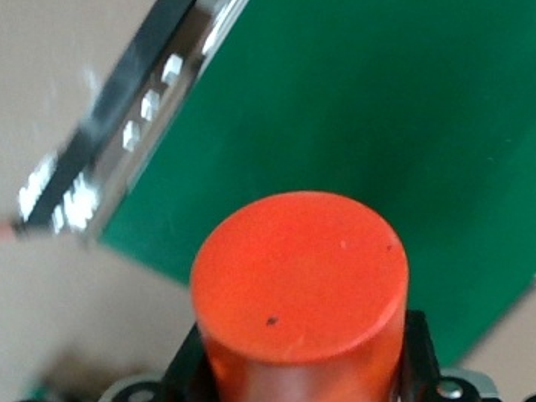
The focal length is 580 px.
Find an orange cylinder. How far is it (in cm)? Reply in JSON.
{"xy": [300, 297], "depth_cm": 11.2}
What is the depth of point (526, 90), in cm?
19.1
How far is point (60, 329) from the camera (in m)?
0.30
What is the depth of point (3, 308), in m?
0.29
